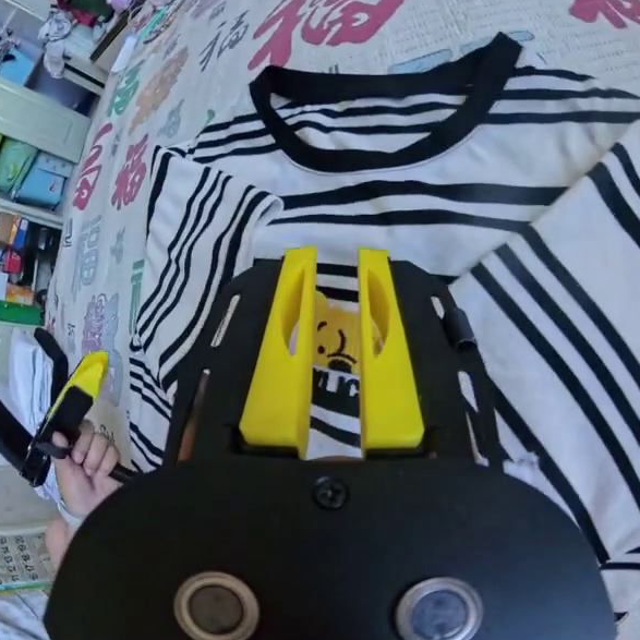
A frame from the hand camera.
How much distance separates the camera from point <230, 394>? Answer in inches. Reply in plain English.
The estimated depth of point <230, 394> from the camera is 2.9 inches.

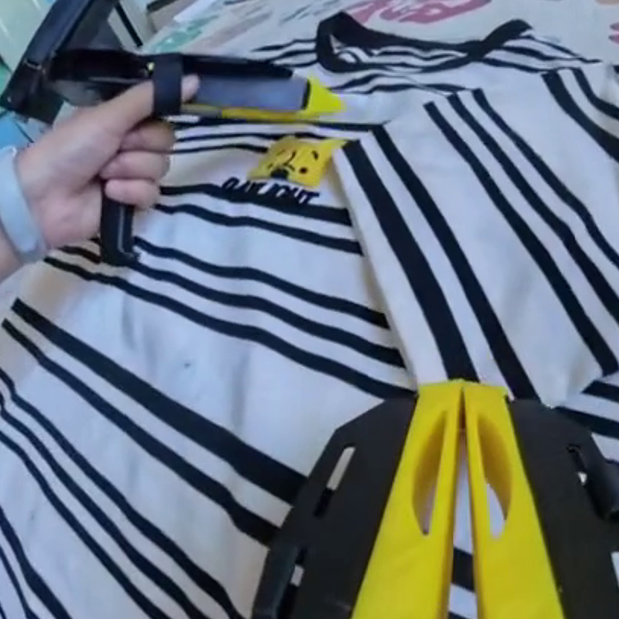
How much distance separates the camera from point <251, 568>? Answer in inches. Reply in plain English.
The estimated depth of point <251, 568> from the camera is 5.6 inches.

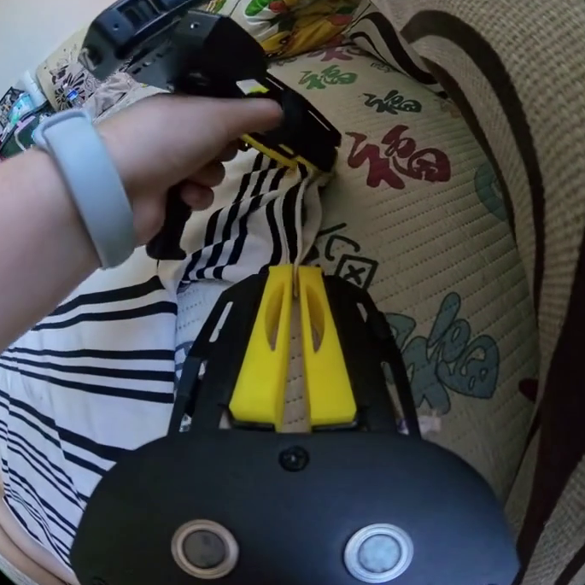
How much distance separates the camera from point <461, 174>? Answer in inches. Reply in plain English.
The estimated depth of point <461, 174> from the camera is 7.0 inches.

